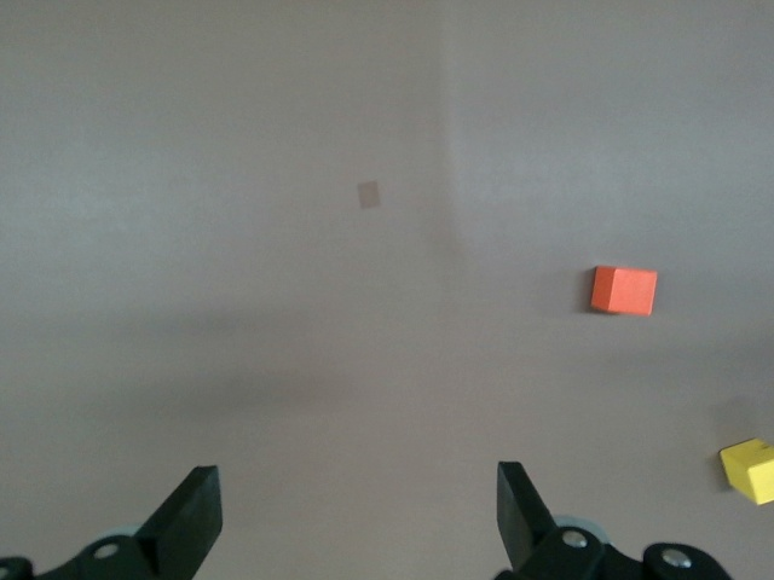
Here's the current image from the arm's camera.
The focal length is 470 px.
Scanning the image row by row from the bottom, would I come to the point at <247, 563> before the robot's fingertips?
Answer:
Yes.
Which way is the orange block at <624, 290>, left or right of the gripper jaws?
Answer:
From what I can see, right.
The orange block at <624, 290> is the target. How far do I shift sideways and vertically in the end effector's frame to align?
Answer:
It's 26.9 centimeters to the right and 3.6 centimeters up.
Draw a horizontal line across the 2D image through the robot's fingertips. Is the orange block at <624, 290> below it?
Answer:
No.
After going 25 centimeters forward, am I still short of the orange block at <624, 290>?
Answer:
yes
